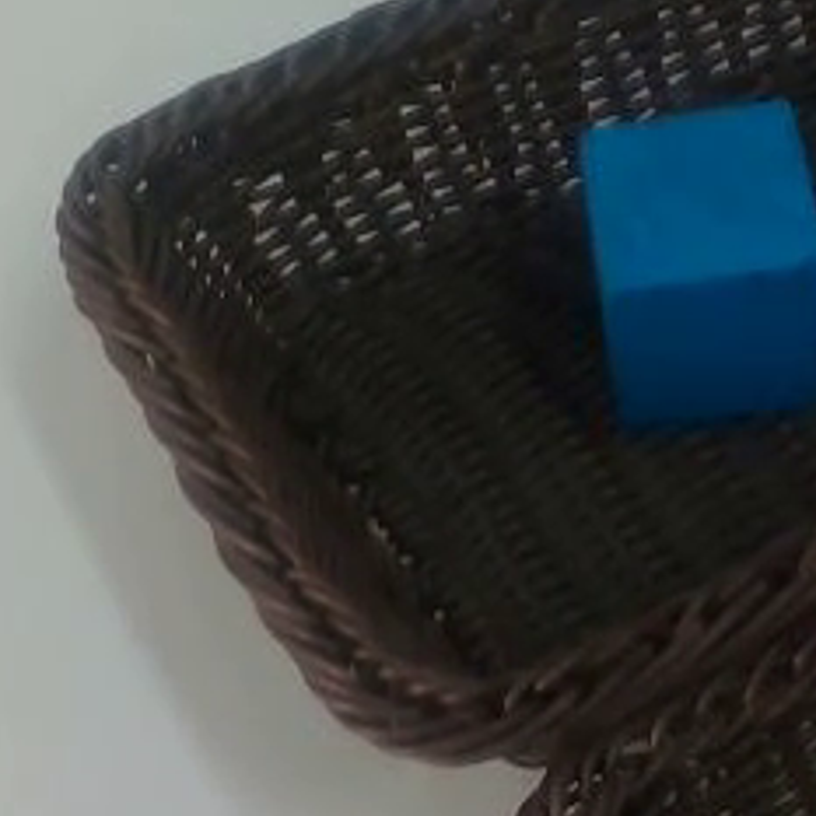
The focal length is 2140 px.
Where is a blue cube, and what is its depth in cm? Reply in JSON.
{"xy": [712, 257], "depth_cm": 46.1}
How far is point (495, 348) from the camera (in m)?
0.520
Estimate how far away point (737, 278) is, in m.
0.461
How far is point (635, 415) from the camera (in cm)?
49.5
